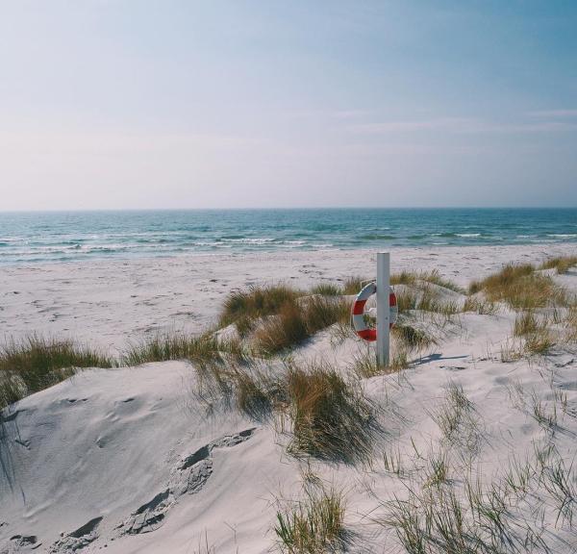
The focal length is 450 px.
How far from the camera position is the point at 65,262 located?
2019 centimetres

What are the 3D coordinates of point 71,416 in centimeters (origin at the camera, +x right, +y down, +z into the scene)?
(-177, 114, 368)

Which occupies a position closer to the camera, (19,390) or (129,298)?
(19,390)

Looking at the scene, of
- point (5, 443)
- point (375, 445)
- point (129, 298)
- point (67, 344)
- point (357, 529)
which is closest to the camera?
point (357, 529)

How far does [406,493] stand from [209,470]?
1.37 m

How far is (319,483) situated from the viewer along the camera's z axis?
257 cm

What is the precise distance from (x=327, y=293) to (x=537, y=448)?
5172mm

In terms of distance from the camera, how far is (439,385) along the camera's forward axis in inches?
130

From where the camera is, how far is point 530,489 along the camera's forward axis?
6.95 ft

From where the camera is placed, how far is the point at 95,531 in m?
2.92

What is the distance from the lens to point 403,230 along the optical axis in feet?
135

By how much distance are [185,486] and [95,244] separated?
2868 cm

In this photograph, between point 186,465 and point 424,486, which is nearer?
point 424,486

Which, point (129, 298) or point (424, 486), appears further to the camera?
point (129, 298)

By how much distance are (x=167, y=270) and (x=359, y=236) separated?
2139cm

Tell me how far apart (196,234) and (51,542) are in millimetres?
36248

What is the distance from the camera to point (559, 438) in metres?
2.51

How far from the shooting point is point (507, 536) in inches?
73.0

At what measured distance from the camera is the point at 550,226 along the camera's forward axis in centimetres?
4709

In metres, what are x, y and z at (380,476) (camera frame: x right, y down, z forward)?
(0.52, 1.12, 2.53)

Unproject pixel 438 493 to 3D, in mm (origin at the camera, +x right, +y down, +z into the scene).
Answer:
(716, 1038, 2156)

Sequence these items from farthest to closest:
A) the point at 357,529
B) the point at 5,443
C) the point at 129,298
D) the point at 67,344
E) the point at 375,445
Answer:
the point at 129,298, the point at 67,344, the point at 5,443, the point at 375,445, the point at 357,529

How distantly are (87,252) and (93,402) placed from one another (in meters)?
22.7
